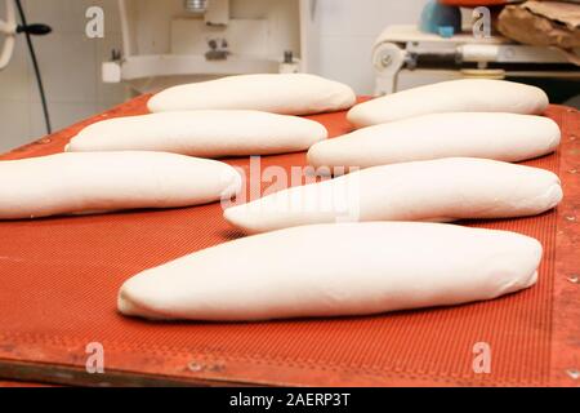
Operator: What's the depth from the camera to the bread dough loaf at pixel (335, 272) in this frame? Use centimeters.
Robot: 91.9 cm.
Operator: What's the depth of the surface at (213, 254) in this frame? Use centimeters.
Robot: 93.6 cm.
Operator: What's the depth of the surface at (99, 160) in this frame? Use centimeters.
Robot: 108.7 cm.
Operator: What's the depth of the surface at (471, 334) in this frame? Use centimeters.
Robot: 89.4 cm.
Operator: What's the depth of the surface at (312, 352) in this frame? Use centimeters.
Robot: 87.1 cm.
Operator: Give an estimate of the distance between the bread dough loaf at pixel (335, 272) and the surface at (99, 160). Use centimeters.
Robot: 29.6 cm.
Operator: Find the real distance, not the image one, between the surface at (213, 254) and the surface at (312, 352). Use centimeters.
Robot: 12.8 cm.
